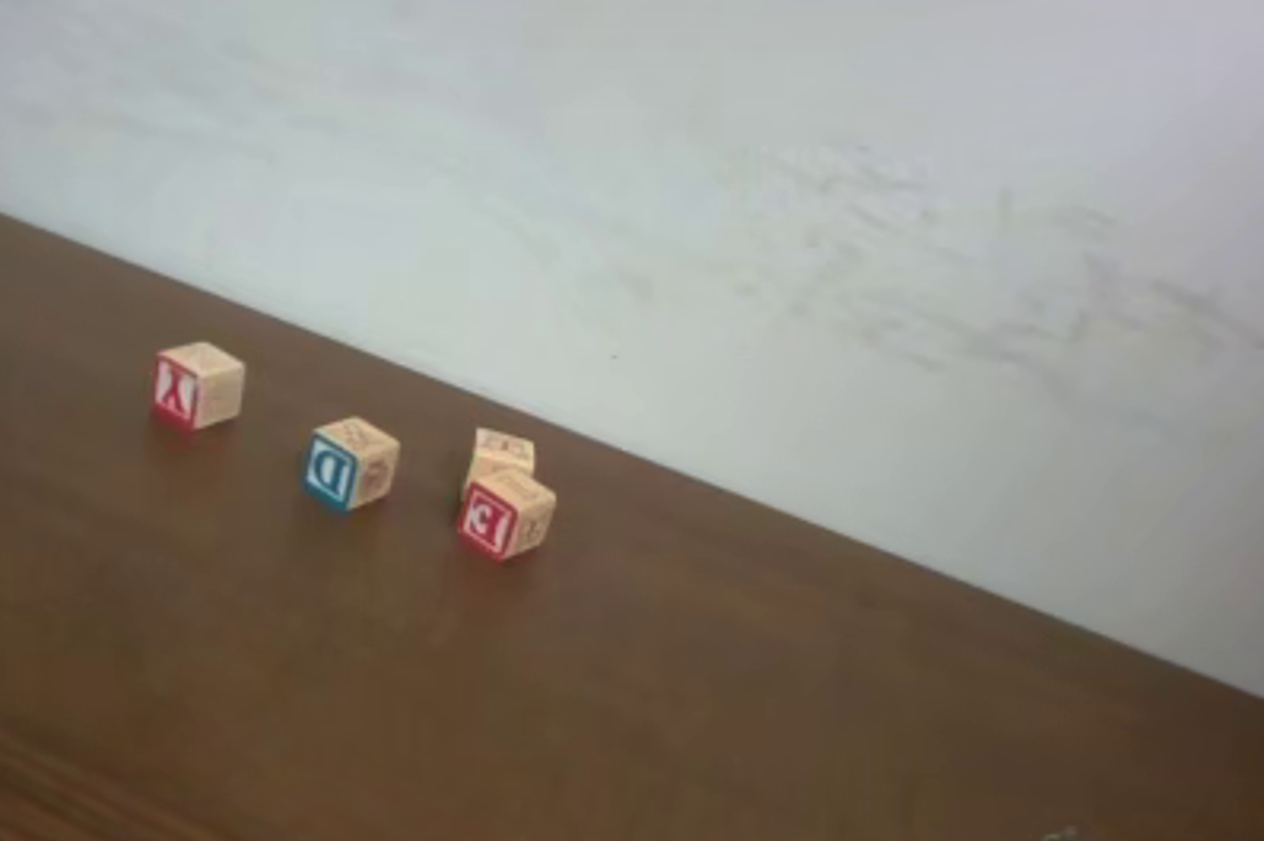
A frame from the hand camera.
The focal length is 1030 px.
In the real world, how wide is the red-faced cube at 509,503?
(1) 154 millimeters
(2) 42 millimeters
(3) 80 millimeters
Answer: 2
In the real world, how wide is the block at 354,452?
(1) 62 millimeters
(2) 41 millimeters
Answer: 2
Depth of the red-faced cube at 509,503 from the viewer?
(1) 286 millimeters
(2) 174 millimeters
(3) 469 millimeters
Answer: 3
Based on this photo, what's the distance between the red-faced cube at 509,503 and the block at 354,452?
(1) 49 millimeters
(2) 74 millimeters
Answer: 2
